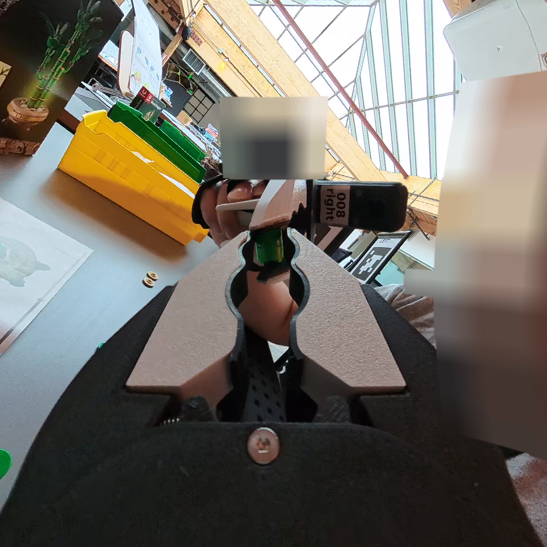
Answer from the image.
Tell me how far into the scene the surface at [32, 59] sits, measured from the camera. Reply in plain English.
12.2 inches.

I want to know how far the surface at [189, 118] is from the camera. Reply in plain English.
Around 152.8 inches.

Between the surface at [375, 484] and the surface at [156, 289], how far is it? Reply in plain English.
About 15.9 inches apart.

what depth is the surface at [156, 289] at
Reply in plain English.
It's about 15.9 inches away.

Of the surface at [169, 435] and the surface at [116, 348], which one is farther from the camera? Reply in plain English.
Probably the surface at [116, 348].

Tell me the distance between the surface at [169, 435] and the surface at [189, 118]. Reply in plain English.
Around 183.5 inches, point to point.

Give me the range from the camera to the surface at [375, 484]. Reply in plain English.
The depth is 1.9 inches.

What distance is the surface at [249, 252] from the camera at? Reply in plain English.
The camera is 4.8 inches from the surface at [249, 252].

